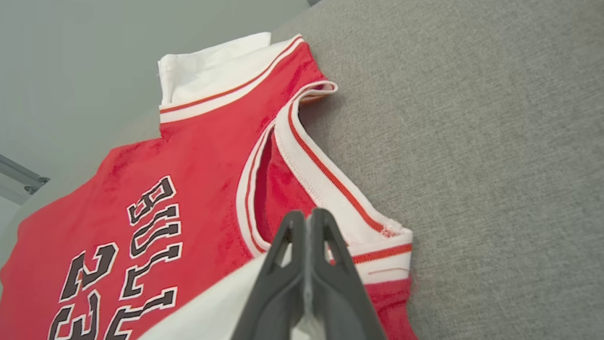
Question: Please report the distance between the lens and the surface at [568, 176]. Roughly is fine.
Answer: ~6 in

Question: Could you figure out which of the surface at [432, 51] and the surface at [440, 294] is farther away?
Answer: the surface at [432, 51]

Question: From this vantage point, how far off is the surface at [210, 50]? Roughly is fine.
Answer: ~14 in

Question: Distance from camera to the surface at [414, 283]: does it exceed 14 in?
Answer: nope

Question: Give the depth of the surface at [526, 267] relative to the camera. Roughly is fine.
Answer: ~5 in

